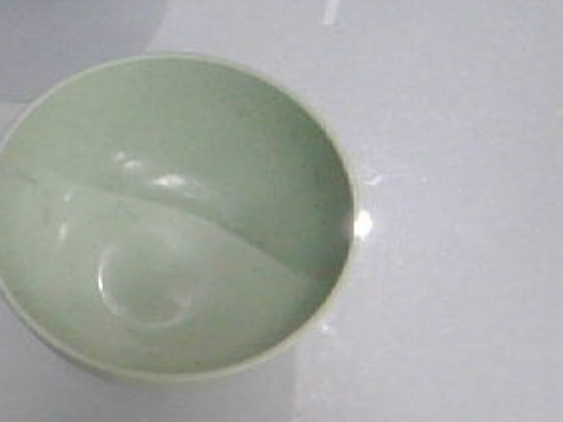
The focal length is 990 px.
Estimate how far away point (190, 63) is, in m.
0.369
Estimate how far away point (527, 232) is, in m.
0.416
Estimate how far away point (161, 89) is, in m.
0.377
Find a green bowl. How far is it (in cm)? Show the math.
Pixel: (167, 201)
Edges: (167, 55), (167, 380)
Span in the image = 380 - 55 = 325 px
Real span: about 12.1 cm
Depth = focal length * real span / span in the image = 990 * 12.1 / 325 = 36.9 cm
